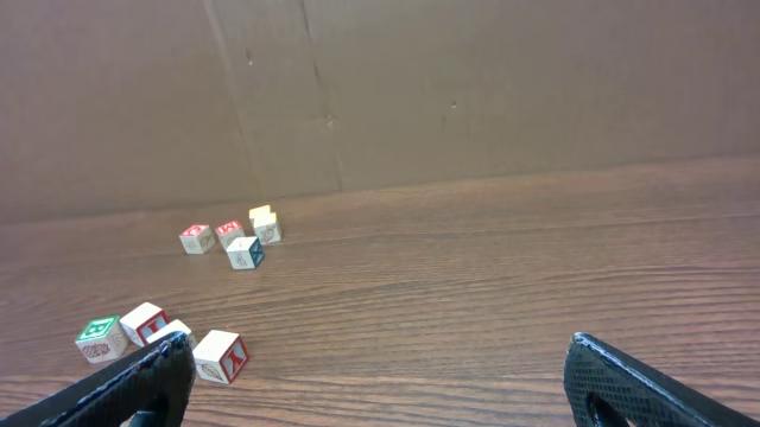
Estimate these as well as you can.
Is it correct to say that the whitish block located at (220, 354) sits farther from the camera than the pale wooden block located at (244, 250)? no
Rebuilding this photo as paper cutout layers, should the pale wooden block located at (244, 250) be placed in front of the whitish block located at (220, 354)? no
